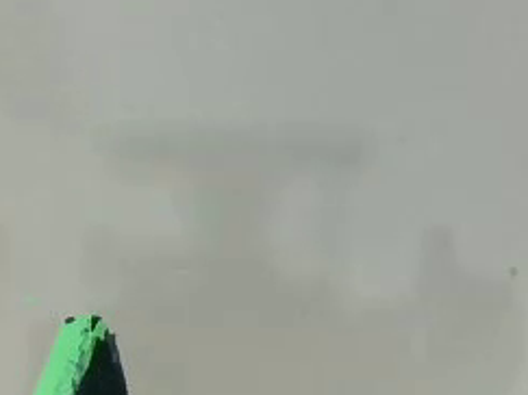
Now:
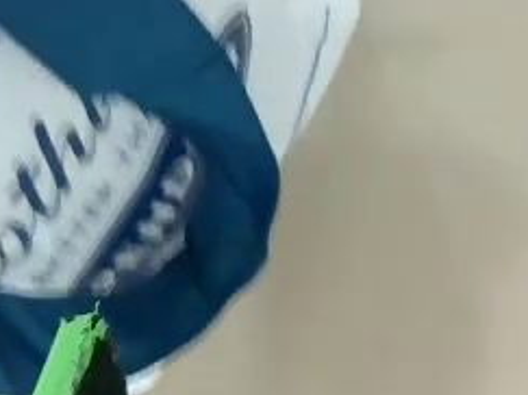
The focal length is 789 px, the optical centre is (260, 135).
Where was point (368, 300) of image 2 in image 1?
[307, 50]
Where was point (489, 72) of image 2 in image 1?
out of view
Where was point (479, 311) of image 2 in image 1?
[479, 83]
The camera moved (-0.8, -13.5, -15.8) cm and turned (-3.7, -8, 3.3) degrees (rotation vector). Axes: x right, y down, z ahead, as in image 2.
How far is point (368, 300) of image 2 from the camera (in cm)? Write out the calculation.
Match in image 1: (307, 50)
Lens distortion: small
Corrected for the turn = (307, 50) rotated by (3.7, 8, -3.3) degrees = (414, -10)
Disparity in y = -10 − 300 = -310 px
Pixels from centre = -10 − 135 = -145 px
Depth = (focal length × move down − pixels from centre × move ahead) ÷ disparity = (789 × (-13.5) − (-145) × (-15.8)) ÷ (-310) = (-10651.5 − 2291) ÷ (-310) = -12942.5 ÷ (-310) = 41.8 cm
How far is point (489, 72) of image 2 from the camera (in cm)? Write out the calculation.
Match in image 1: out of view, so can't triangulate
Depth ≈ 41.0 cm
